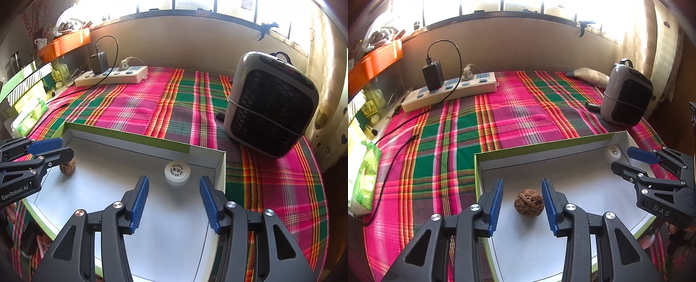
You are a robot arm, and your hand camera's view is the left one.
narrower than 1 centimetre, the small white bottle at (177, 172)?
No.

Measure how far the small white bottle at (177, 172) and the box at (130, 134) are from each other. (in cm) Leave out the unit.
6.7

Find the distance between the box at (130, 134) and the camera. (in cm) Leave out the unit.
14.7

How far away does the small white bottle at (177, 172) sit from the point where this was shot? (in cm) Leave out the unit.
13.4

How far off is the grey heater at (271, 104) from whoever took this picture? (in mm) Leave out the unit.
117

